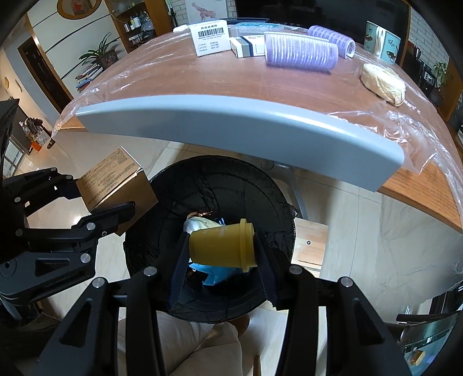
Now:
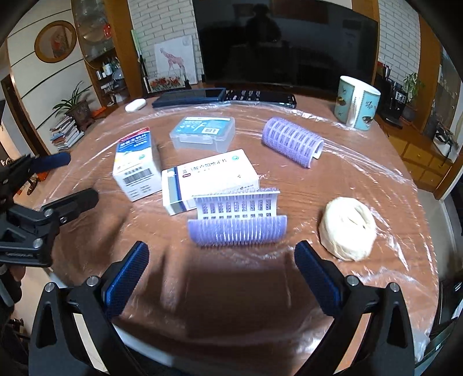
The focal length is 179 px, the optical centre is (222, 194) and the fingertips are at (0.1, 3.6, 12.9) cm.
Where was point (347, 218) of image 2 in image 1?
[382, 71]
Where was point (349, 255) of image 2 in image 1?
[389, 90]
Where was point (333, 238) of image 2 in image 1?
[374, 74]
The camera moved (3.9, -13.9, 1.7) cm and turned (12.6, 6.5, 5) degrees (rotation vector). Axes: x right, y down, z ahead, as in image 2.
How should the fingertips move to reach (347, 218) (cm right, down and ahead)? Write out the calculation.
Match in image 1: (382, 71)
Lens distortion: too large to triangulate
Estimated depth ≈ 12.0 cm
Right of the camera ≈ 10.4 cm
Down from the camera ≈ 2.0 cm
From the fingertips = (right, down, depth) - fingertips = (10.4, 2.0, 12.0) - (0.1, 3.6, 12.9) = (10.3, -1.6, -0.9) cm
If I closed now, would that point be between the fingertips? no
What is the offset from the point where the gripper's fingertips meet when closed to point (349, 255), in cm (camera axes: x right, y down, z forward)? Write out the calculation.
Match in image 1: (389, 90)
Lens distortion: too large to triangulate
Estimated depth ≈ 11.0 cm
Right of the camera ≈ 10.2 cm
Down from the camera ≈ 4.9 cm
From the fingertips = (right, down, depth) - fingertips = (10.2, 4.9, 11.0) - (0.1, 3.6, 12.9) = (10.1, 1.3, -1.9) cm
If I closed now, would that point be between the fingertips? no
